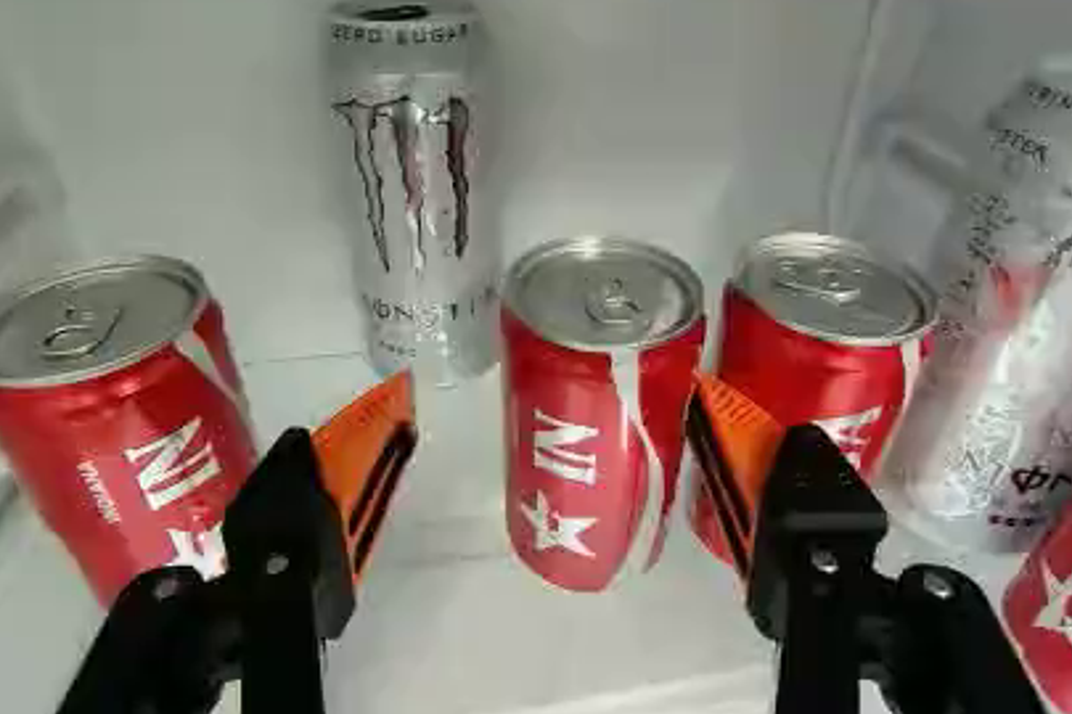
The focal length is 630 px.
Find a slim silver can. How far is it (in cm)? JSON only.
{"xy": [419, 191], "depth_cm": 23.1}
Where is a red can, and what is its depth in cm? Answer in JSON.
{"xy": [602, 419], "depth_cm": 16.1}
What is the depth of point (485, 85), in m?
0.236
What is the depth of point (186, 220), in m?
0.285
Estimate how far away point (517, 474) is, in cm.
18.8
